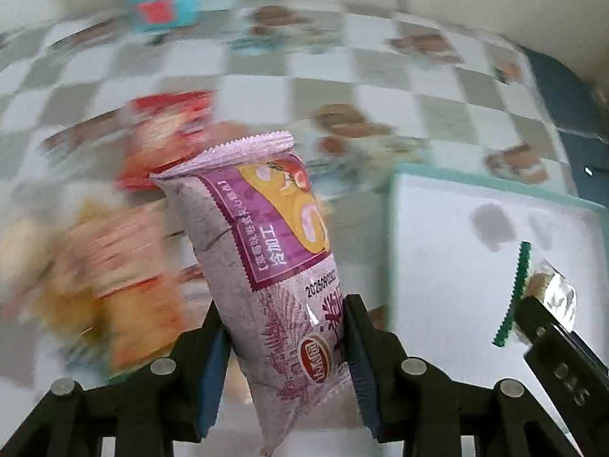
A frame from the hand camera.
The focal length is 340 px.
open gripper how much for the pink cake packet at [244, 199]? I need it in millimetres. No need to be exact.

38

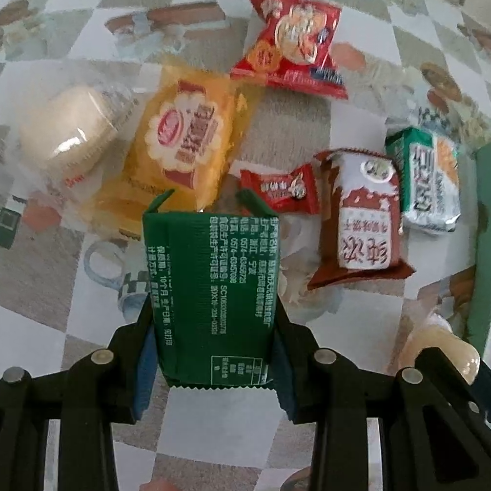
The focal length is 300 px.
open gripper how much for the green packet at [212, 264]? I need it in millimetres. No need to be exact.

38

